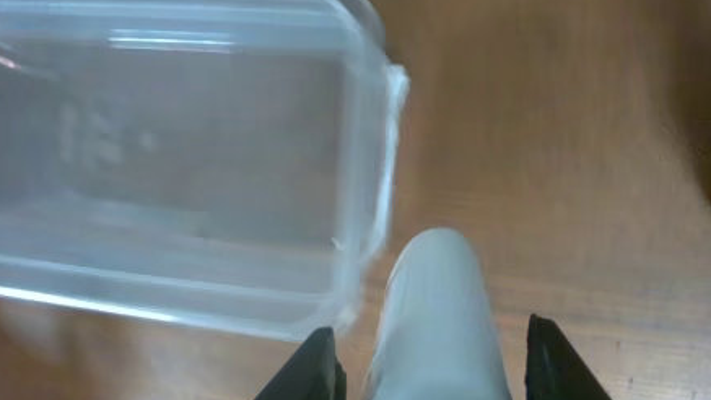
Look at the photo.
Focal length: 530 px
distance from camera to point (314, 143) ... 29.6 cm
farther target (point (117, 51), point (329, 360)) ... Point (117, 51)
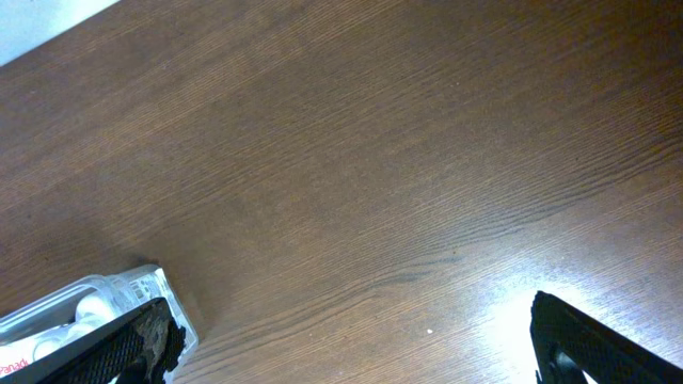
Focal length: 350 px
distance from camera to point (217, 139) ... 38.4 cm
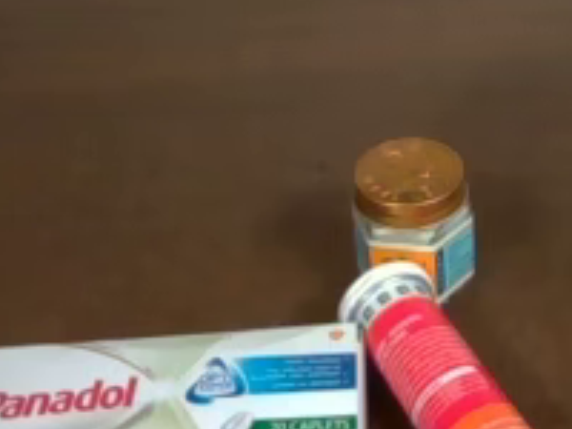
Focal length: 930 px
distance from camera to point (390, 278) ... 30.9 cm
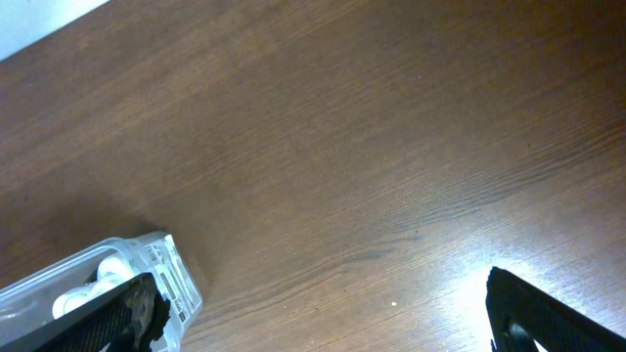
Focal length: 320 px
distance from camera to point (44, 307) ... 40.4 cm
